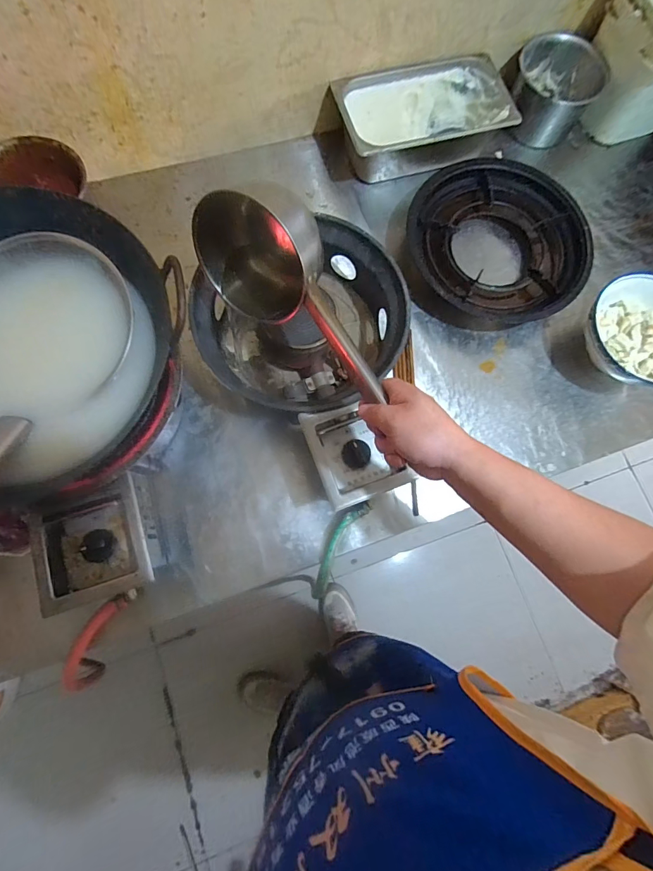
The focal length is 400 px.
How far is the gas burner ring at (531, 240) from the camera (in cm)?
74.8
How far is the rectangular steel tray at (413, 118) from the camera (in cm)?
78.2
